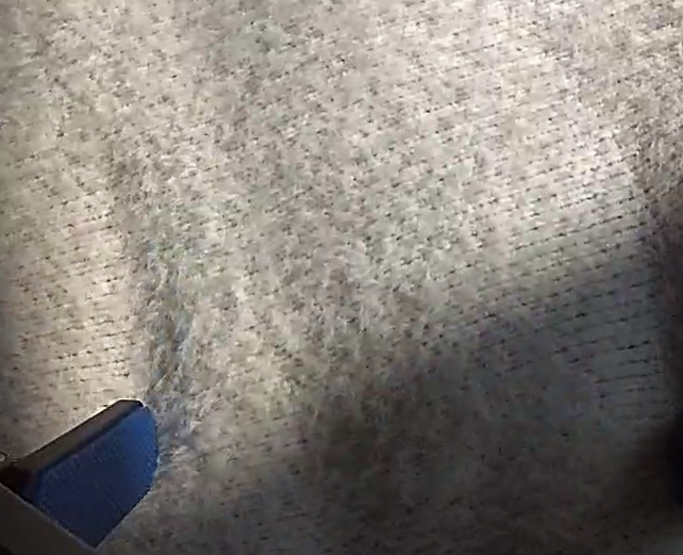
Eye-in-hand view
Operator: Am I right that the spot at (666, 517) is closer to the camera than the sweater @ (336, 29), or not? (yes/no)
Robot: Yes.
Operator: The spot at (446, 477) is how far from the camera? A rough figure will do. Tell me briefly.
Robot: Maybe 0.14 m.
Operator: So how far away from us is the spot at (246, 235) in this picture? A rough figure will do. Tell me briefly.
Robot: 0.16 m or so.
Operator: Looking at this photo, what's the depth of the spot at (632, 149)? A rough figure will do. Tell me briefly.
Robot: About 0.15 m from the camera.
